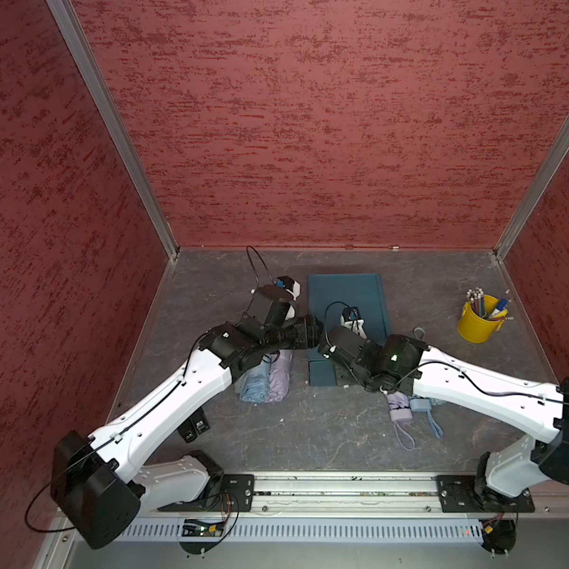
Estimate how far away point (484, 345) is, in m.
1.012
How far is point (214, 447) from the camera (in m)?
0.822
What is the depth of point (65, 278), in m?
0.752
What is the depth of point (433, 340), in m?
0.998
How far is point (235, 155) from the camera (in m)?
0.984
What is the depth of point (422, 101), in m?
0.866
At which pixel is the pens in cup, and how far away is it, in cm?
(476, 296), 89.4 cm
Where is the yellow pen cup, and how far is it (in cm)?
(472, 327), 94.9 cm
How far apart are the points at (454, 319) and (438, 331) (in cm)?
7.1
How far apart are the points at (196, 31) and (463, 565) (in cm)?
194.5
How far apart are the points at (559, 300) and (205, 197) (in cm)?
110.5
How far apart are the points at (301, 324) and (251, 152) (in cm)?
56.6
